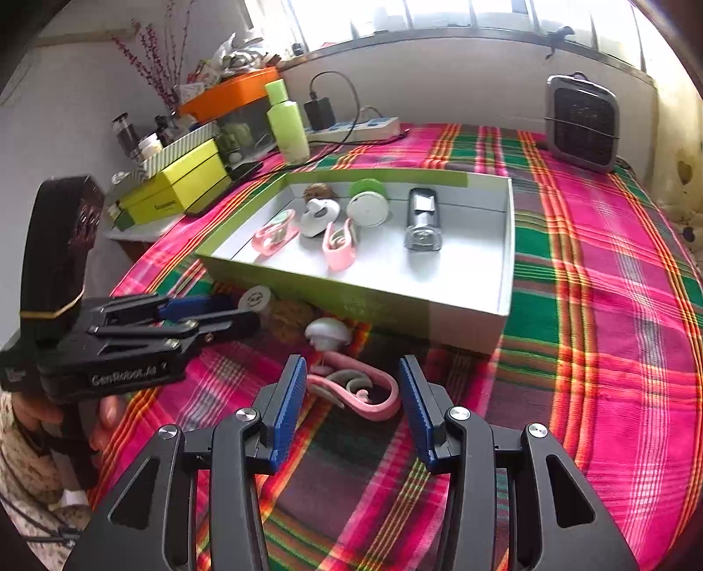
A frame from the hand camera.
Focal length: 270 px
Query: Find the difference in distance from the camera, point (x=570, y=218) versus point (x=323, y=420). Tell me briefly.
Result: Just about 0.050 metres.
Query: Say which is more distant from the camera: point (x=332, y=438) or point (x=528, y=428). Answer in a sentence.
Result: Point (x=332, y=438) is deeper.
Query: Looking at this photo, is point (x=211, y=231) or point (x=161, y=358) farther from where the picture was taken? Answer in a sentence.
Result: Point (x=211, y=231) sits farther back.
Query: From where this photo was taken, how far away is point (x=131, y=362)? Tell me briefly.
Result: Estimated at 0.086 metres.
